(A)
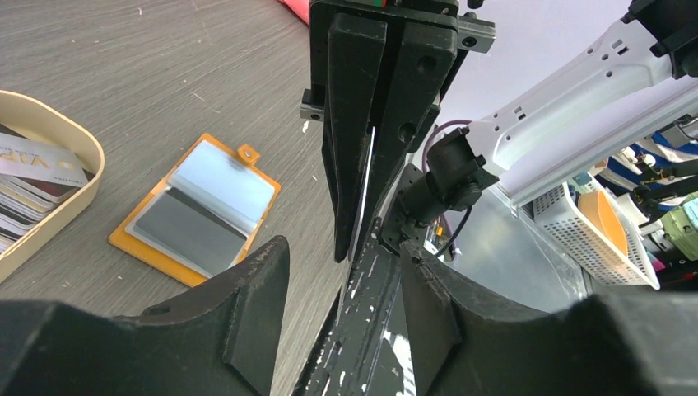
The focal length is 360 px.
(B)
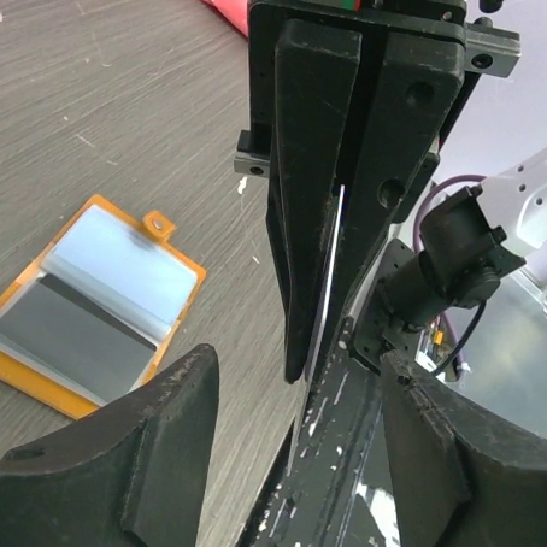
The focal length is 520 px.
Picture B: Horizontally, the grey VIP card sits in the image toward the left.
